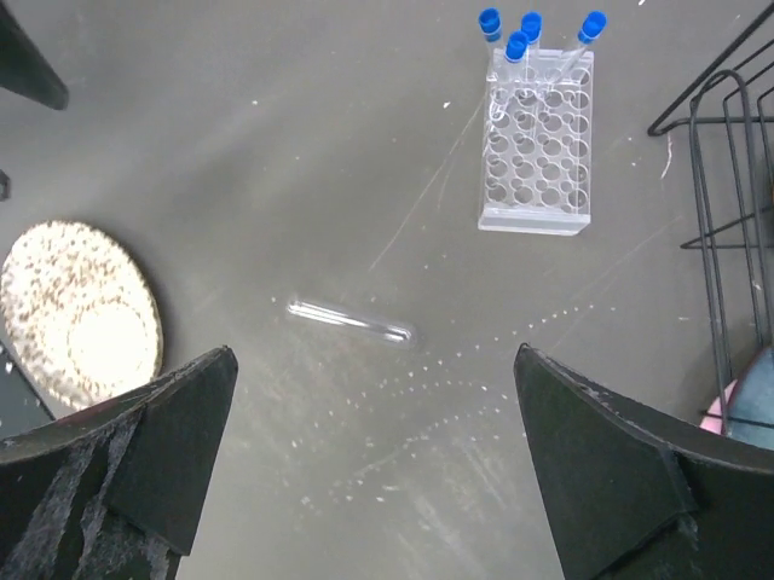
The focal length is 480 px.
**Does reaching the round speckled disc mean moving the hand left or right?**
Left.

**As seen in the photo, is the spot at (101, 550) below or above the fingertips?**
Below.

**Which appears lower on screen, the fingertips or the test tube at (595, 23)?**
The fingertips.

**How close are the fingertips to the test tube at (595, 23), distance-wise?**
0.276 metres.

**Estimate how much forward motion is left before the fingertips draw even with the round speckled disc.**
0.159 metres.

